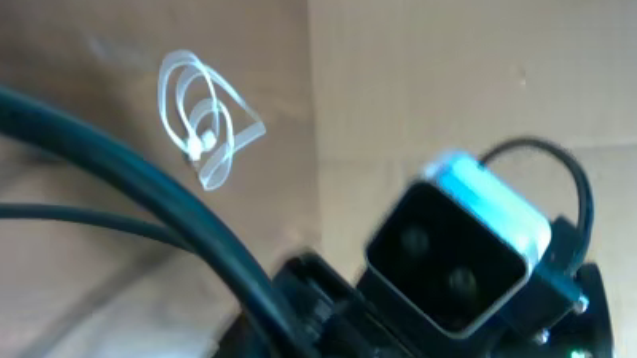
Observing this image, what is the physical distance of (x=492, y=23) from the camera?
821 millimetres

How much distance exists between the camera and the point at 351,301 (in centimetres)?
18.5

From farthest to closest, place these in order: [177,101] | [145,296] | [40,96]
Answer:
[177,101], [145,296], [40,96]

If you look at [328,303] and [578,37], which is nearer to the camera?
[328,303]

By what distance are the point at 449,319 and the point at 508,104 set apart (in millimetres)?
735

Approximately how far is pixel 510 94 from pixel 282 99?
364 mm

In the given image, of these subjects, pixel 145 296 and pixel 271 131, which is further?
pixel 271 131

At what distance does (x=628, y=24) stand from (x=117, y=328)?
79.5 cm

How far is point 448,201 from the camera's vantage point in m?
0.144

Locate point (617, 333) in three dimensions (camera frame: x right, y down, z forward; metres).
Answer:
(0.480, 0.249, 0.793)

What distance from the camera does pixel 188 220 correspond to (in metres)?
0.070

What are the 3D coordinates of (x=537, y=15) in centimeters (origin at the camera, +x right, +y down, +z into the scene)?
(34.4, -25.8, 79.7)

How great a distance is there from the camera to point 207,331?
1.908 feet

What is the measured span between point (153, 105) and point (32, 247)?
18.7cm

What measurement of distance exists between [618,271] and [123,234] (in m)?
0.729

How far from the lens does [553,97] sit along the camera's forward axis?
798 millimetres

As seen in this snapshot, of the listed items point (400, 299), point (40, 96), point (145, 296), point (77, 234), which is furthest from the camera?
point (145, 296)

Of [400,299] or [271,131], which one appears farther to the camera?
[271,131]

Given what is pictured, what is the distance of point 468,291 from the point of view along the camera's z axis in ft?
0.494

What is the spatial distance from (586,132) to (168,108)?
0.624 metres

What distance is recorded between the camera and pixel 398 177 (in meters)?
0.896

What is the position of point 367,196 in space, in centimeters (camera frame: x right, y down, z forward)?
(8.7, 3.2, 91.7)

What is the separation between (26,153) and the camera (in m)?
0.375
